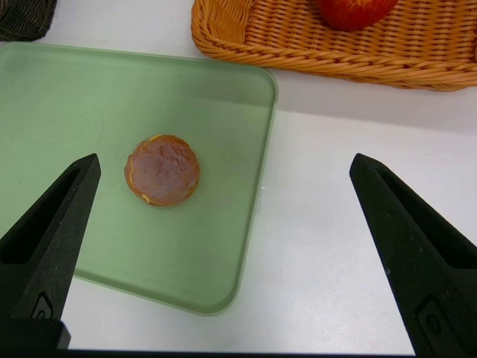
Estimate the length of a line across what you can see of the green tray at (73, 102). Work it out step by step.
Actual size ~ 27.5 cm
Edge pixels: (84, 278), (134, 53)
Size in pixels = sqrt((134 - 84)**2 + (278 - 53)**2) = 230 px
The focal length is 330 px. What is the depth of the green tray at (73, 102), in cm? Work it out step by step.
Distance from the camera = focal length * actual size / size in pixels = 330 * 27.5 / 230 = 39.5 cm
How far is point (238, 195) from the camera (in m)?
0.349
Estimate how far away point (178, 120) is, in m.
0.378
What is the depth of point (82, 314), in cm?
36.2
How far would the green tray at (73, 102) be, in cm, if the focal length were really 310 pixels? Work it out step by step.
Distance from the camera = focal length * actual size / size in pixels = 310 * 27.5 / 230 = 37.1 cm
